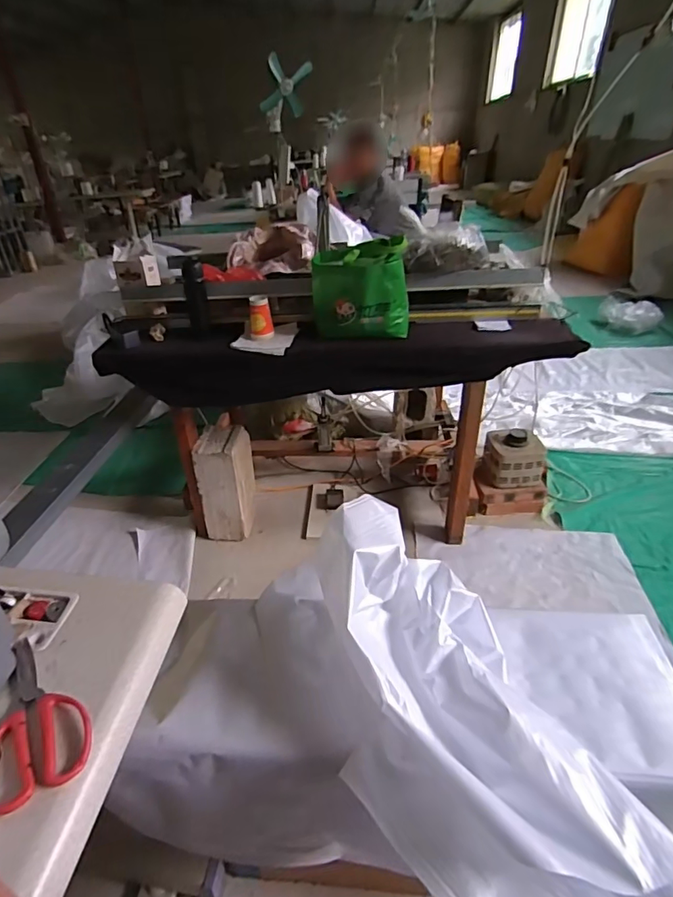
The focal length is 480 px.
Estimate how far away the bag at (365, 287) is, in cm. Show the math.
Opposite edges: (376, 238), (375, 339)
True span: about 27.2 cm
Span in the image = sqrt((376 - 375)^2 + (339 - 238)^2) = 101 px
Depth = focal length * true span / span in the image = 480 * 27.2 / 101 = 129.3 cm
